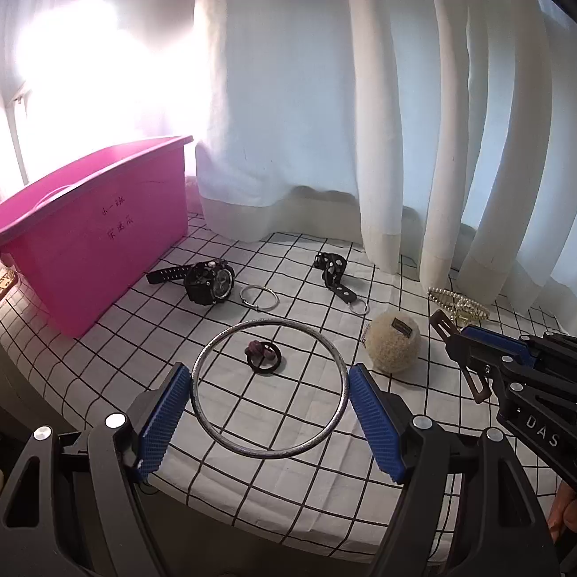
Which horizontal direction in the image must a gripper holding the cream fuzzy ball go to deliver it to the purple ornament, left or right?
left

Would a robot that believes the cream fuzzy ball is further right than the black wristwatch in this view be mistaken?
no

